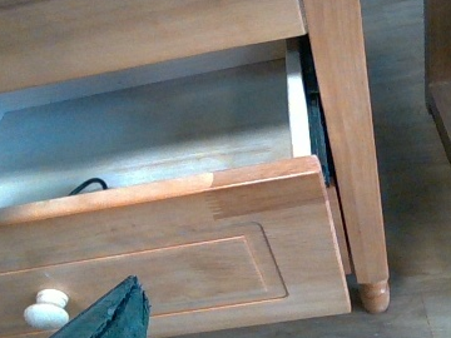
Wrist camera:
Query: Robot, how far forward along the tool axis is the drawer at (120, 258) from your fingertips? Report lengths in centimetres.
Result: 15 cm.
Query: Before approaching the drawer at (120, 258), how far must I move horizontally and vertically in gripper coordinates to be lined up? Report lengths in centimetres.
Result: Left 11 cm, down 12 cm.
